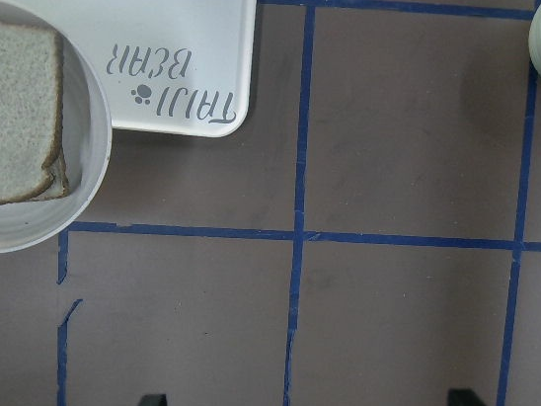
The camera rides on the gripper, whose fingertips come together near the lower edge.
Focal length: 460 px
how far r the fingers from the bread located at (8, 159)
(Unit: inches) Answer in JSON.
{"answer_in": 10}
